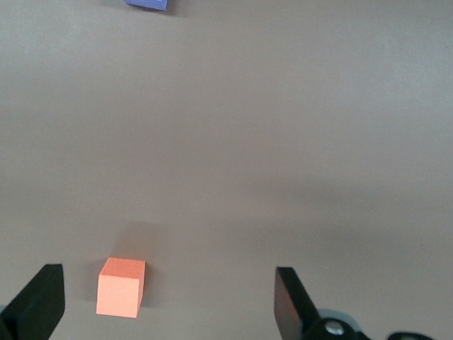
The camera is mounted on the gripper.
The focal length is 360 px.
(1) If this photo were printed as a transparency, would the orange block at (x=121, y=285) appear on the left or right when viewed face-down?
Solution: right
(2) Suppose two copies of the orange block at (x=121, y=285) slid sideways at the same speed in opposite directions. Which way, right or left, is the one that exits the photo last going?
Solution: right
